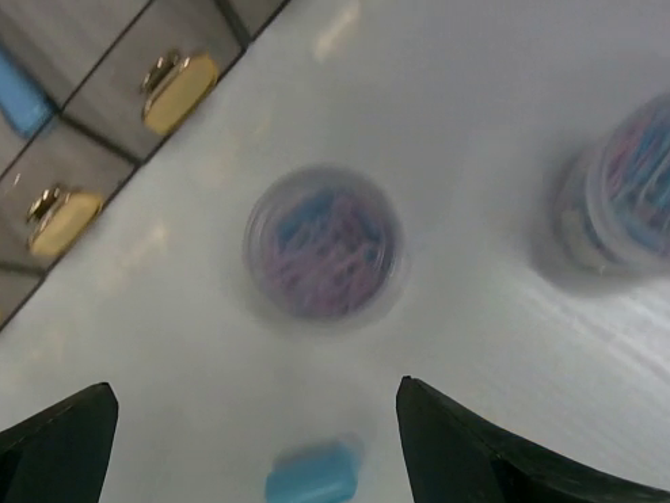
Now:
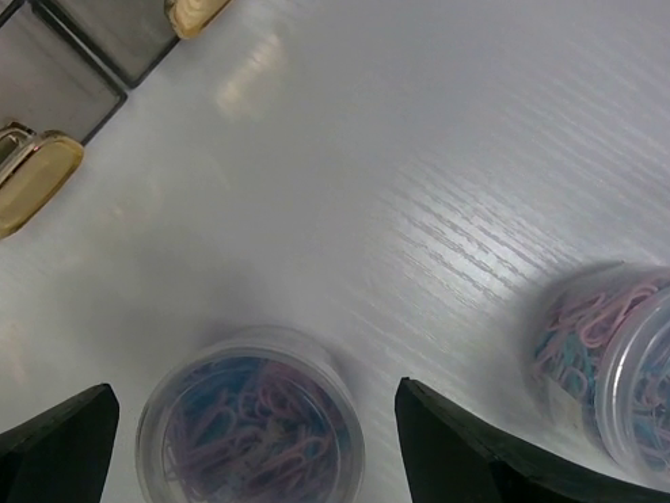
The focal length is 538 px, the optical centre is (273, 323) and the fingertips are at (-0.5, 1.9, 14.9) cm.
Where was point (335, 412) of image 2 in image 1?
[388, 228]
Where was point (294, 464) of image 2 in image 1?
[356, 268]
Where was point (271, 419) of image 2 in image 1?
[340, 239]
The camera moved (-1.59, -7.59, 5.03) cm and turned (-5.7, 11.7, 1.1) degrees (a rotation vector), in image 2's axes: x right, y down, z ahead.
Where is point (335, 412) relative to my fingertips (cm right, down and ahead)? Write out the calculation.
Same point in image 1: (388, 228)
Lens distortion: small
With the camera's turn undone = (388, 228) rotated by (5.7, -11.7, -1.1) degrees = (275, 173)
Shift in y = 173 − 412 = -239 px
Pixels from centre = 173 − 323 = -150 px
Depth = (focal length × move down − pixels from centre × move ahead) / shift = (538 × (-7.59) − (-150) × 5.03) / (-239) = (-4083.42 − (-754.5)) / (-239) = -3328.92 / (-239) = 13.9 cm
Right of the camera = (x − centre x) × depth / focal length = (335 − 273) × 13.9 / 538 = 1.6 cm
Down from the camera = (y − centre y) × depth / focal length = (412 − 323) × 13.9 / 538 = 2.3 cm
Offset = (right, down, depth) − fingertips = (1.6, 2.3, 13.9) − (-0.5, 1.9, 14.9) = (2.1, 0.4, -1.0) cm
Would the fingertips close on that exact spot? maybe
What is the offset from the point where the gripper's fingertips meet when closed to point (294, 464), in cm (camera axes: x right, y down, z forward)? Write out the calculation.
Same point in image 1: (356, 268)
Lens distortion: small
With the camera's turn undone = (356, 268) rotated by (5.7, -11.7, -1.1) degrees = (244, 213)
Shift in y = 213 − 464 = -251 px
Pixels from centre = 213 − 323 = -110 px
Depth = (focal length × move down − pixels from centre × move ahead) / shift = (538 × (-7.59) − (-110) × 5.03) / (-251) = (-4083.42 − (-553.3)) / (-251) = -3530.12 / (-251) = 14.1 cm
Right of the camera = (x − centre x) × depth / focal length = (294 − 273) × 14.1 / 538 = 0.6 cm
Down from the camera = (y − centre y) × depth / focal length = (464 − 323) × 14.1 / 538 = 3.7 cm
Offset = (right, down, depth) − fingertips = (0.6, 3.7, 14.1) − (-0.5, 1.9, 14.9) = (1.1, 1.8, -0.8) cm
Would the fingertips close on that exact spot? yes
